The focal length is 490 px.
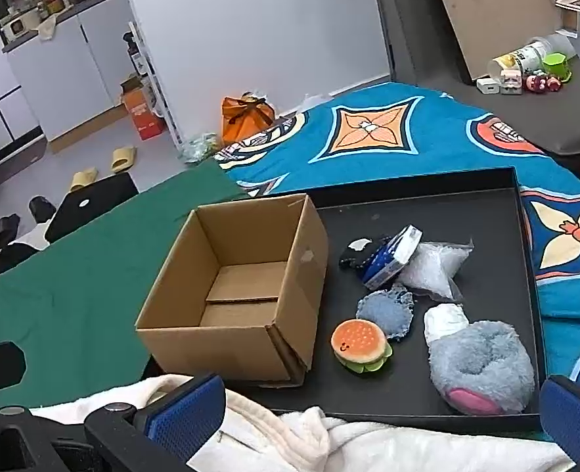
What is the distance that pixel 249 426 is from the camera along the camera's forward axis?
0.400 meters

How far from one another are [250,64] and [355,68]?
0.445 metres

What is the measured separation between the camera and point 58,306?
737 millimetres

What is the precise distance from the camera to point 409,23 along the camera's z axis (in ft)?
3.106

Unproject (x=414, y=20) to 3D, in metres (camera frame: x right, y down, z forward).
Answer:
(0.248, -0.461, 0.944)

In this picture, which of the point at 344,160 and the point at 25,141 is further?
the point at 25,141

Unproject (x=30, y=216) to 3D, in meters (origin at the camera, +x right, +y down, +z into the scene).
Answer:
(-1.332, -0.108, 2.238)

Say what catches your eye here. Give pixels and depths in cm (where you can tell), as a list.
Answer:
- clear plastic bag (437, 269)
- black tray (499, 220): 55.3 cm

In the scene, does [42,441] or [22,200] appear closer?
[42,441]

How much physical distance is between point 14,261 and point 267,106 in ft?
3.381

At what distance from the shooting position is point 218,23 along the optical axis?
66.67 inches

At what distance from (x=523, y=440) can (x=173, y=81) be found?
5.725ft

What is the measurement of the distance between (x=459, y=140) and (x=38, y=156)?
2.951 m

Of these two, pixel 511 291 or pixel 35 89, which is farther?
pixel 35 89

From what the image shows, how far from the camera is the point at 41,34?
2.413 metres

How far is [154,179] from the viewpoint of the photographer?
2013 mm

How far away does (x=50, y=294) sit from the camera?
774mm

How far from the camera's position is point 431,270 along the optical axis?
490 mm
